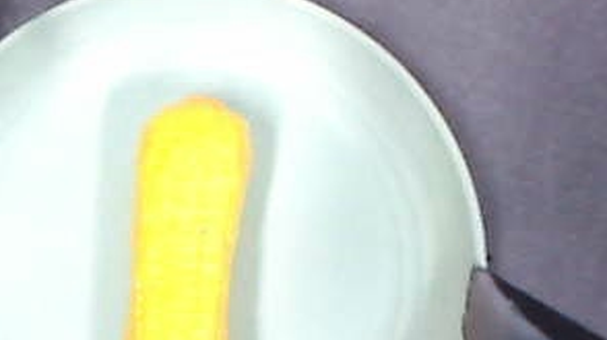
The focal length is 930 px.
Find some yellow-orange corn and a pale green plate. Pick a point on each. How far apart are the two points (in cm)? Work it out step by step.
Yellow-orange corn: at (186, 303), depth ≈ 29.0 cm
Pale green plate: at (1, 147), depth ≈ 33.6 cm
Gap across the image ≈ 8.3 cm
Depth gap = 33.6 - 29.0 = 4.6 cm
Distance = √(gap across the image² + depth gap²) = √(8.3² + 4.6²) = 9.5 cm
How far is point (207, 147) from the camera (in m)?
0.303
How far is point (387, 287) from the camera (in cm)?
32.5
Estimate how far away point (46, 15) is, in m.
0.333
